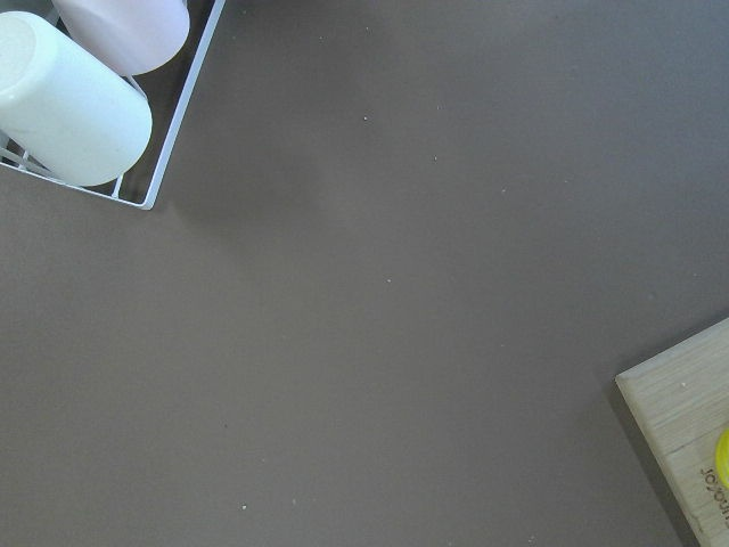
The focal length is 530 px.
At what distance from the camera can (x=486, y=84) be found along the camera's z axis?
433mm

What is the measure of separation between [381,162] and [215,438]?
9.83 inches

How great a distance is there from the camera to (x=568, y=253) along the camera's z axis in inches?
16.49

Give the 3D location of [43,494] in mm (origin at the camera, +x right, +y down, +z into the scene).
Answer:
(-242, 164, 397)

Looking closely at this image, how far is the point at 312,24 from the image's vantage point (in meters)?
0.438

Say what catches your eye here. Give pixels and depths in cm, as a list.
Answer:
- cup rack (149, 204): 41.8 cm

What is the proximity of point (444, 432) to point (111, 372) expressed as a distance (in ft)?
0.853

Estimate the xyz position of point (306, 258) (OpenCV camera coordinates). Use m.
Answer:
(-0.046, -0.015, 0.417)

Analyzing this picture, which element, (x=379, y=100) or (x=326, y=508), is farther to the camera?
(x=379, y=100)

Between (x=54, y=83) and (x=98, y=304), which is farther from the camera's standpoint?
(x=98, y=304)

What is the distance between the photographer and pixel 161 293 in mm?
414

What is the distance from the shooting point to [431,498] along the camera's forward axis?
0.398 meters

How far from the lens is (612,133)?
0.429 meters

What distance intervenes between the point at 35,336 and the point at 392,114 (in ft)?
1.083

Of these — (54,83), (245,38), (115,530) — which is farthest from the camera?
(245,38)

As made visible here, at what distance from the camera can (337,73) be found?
0.433 meters

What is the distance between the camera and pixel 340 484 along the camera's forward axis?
39.9cm

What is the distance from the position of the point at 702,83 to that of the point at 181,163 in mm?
431
